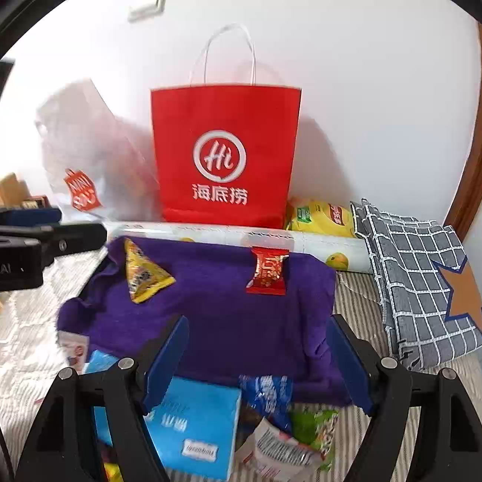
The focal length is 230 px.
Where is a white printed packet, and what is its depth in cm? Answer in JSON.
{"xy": [270, 452], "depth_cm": 14.2}
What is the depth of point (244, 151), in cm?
31.1
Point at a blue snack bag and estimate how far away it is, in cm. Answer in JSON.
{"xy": [268, 394], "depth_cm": 16.9}
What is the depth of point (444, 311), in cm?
27.6
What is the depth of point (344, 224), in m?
0.422
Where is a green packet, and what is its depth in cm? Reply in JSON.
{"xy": [313, 429], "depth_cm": 15.0}
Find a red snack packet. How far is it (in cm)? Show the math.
Position in the image: (268, 280)
Opposite edges: (265, 293), (269, 248)
Apparent span = √((269 - 265)² + (293 - 248)²) = 45 px
True span ≈ 6.7 cm
Distance = focal length × true span / apparent span = 230 × 6.7 / 45 = 34.2 cm
